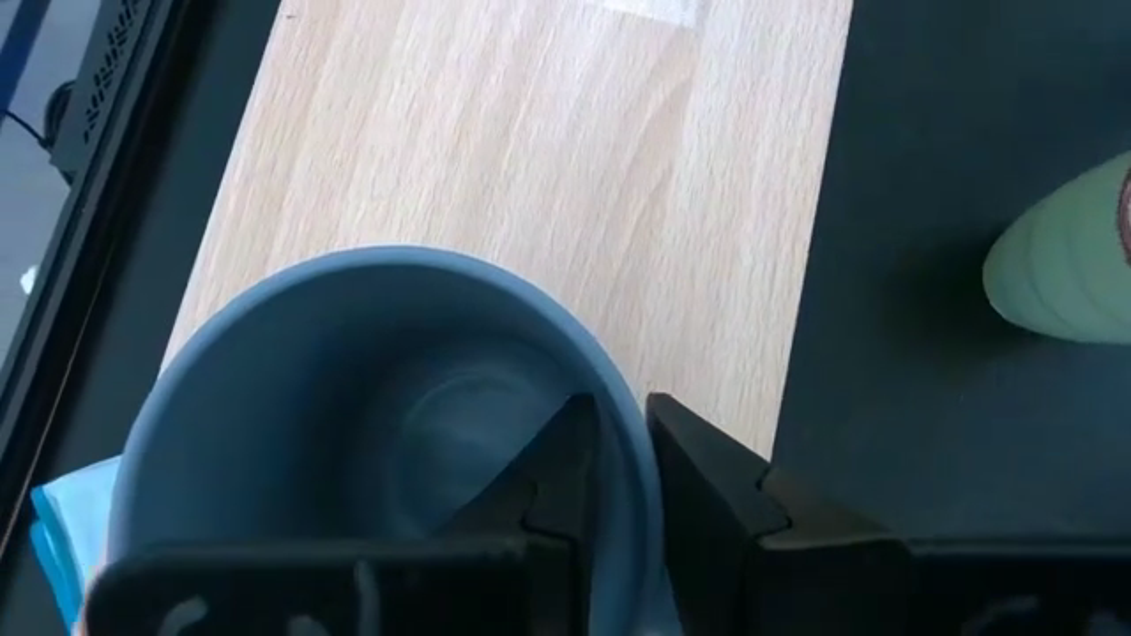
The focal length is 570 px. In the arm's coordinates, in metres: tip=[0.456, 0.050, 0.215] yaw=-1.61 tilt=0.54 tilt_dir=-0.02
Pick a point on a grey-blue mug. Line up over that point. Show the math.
Grey-blue mug: pixel (380, 444)
Spot straight below the gripper: (622, 423)
Offset right in the image ≈ -0.059 m
Offset up in the image ≈ -0.004 m
Image right, in the arm's axes = (cos(yaw), sin(yaw)) = (cos(-1.61), sin(-1.61)) = (-0.039, -0.999)
Image up, in the arm's axes = (-sin(yaw), cos(yaw)) = (0.999, -0.039)
Move = offset right · image right + offset up · image up = -0.059 · (-0.039, -0.999) + (-0.004) · (0.999, -0.039) = (-0.002, 0.059) m
Target = tip + move = (0.456, 0.050) + (-0.002, 0.059) = (0.454, 0.109) m
Length of the move = √((-0.002)² + 0.059²) = 0.059 m
Lined up before the move (within 0.02 m)? 0.059 ≥ 0.02, so no
